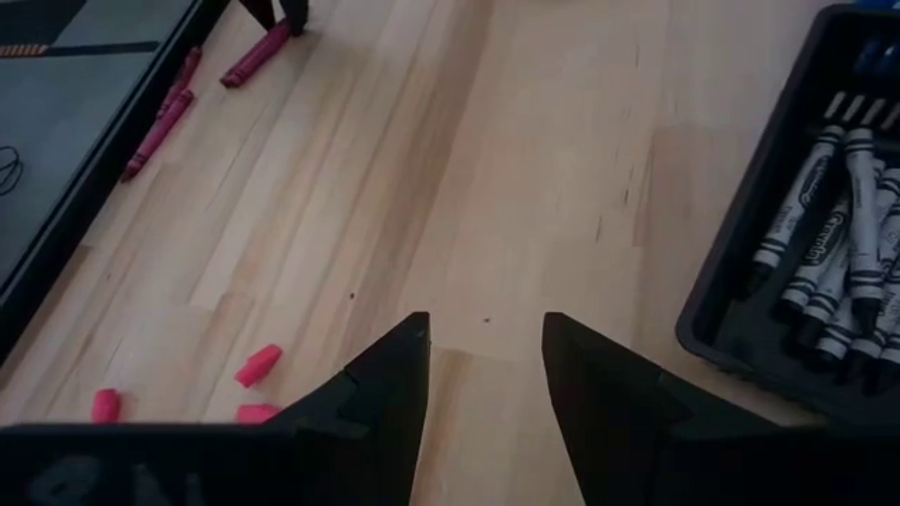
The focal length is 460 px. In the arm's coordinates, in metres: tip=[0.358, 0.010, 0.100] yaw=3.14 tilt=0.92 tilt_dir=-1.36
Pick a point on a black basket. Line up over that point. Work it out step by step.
Black basket: pixel (743, 332)
Going straight down, the gripper lands at: (542, 421)
Offset right in the picture ≈ 0.085 m
Offset up in the picture ≈ 0.028 m
Picture right, in the arm's axes = (cos(yaw), sin(yaw)) = (cos(3.14), sin(3.14)) = (-1.000, 0.002)
Picture up, in the arm's axes = (-sin(yaw), cos(yaw)) = (-0.002, -1.000)
Move = offset right × picture right + offset up × picture up = 0.085 × (-1.000, 0.002) + 0.028 × (-0.002, -1.000) = (-0.085, -0.028) m
New position = tip + move = (0.358, 0.010) + (-0.085, -0.028) = (0.273, -0.018) m
Length of the move = √((-0.085)² + (-0.028)²) = 0.089 m
Lined up before moving (within 0.02 m)? 0.089 ≥ 0.02, so no
